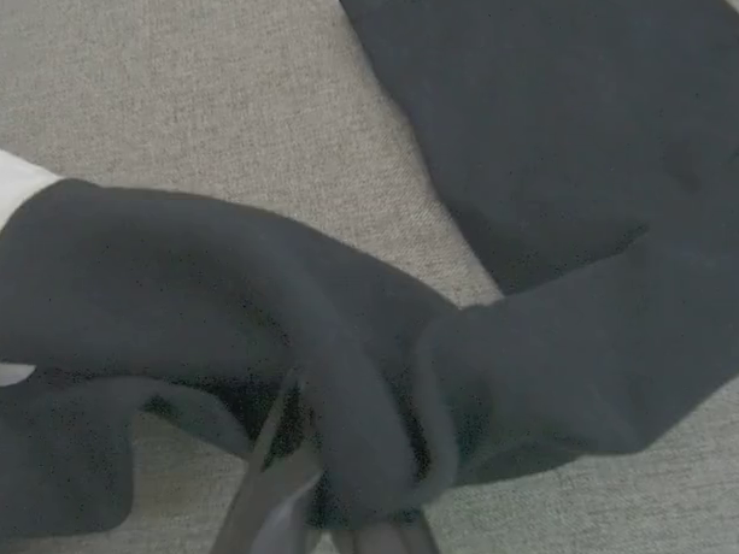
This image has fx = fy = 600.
Give me the depth of the spot at pixel (566,105).
A) 0.070 metres B) 0.114 metres C) 0.298 metres D) 0.184 metres
D
Looking at this photo, what's the depth of the spot at pixel (382,161)?
A) 0.085 metres B) 0.397 metres C) 0.857 metres D) 0.184 metres
D
Estimate how far from the lens the spot at pixel (174,478) is.
A) 0.149 metres B) 0.288 metres C) 0.077 metres
A
